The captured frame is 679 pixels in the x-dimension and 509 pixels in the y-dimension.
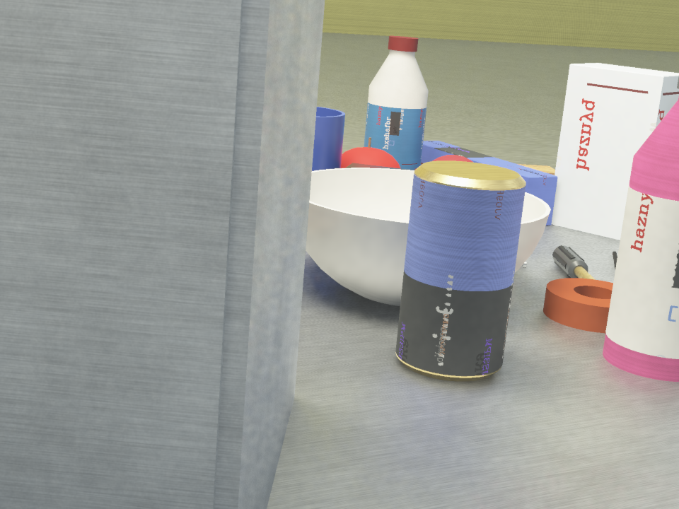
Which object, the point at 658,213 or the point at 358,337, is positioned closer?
the point at 658,213

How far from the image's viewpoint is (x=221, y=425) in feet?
1.09

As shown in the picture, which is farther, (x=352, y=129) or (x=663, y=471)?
(x=352, y=129)

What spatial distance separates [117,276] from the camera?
31.7cm

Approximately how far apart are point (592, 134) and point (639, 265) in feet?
1.29

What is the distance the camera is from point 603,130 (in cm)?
100.7

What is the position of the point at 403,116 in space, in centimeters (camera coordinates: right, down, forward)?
(6.5, -14.0, 105.8)

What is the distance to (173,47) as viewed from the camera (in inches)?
11.77

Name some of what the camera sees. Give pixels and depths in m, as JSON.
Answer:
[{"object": "can", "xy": [459, 269], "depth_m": 0.600}]

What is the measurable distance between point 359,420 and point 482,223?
13.2cm

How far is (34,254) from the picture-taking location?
31.7 centimetres

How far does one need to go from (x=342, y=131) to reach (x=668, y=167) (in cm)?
37.4

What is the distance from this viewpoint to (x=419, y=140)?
107.7cm

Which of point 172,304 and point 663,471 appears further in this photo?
point 663,471

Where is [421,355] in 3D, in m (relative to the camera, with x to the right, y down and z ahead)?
(0.048, 0.060, 0.621)

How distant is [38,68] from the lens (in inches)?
11.91

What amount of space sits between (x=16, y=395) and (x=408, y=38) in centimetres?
78.9

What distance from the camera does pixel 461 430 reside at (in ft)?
1.82
